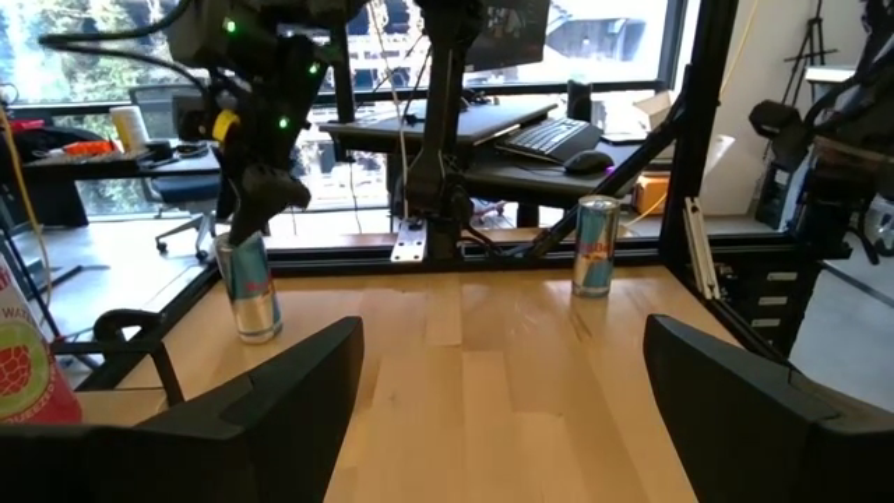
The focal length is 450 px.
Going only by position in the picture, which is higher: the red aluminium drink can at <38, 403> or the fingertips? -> the fingertips
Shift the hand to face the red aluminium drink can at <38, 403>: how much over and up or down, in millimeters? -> 204 millimetres to the left and 81 millimetres down
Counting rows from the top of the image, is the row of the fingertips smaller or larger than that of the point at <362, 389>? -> smaller
